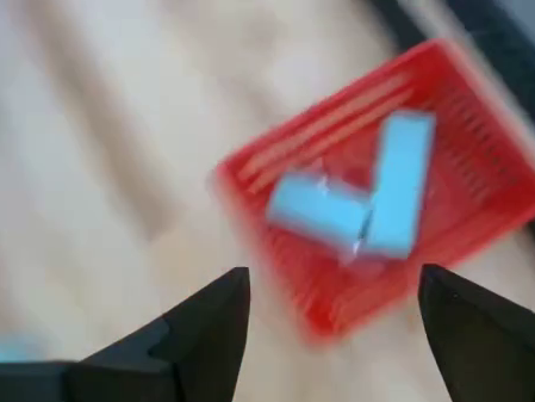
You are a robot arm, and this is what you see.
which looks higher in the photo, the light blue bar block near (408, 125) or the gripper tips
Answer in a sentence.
The light blue bar block near (408, 125) is higher in the photo.
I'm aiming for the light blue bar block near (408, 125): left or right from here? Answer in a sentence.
Measured against the claw, the light blue bar block near (408, 125) lies right.
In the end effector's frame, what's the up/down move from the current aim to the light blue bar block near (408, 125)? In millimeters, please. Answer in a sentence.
In the gripper frame, the light blue bar block near (408, 125)'s up/down displacement from the approach line is 25 millimetres up.
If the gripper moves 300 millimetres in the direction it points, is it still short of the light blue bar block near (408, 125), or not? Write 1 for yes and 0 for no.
0
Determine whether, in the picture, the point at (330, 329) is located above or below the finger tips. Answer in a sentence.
In the picture, the point at (330, 329) is below the finger tips.
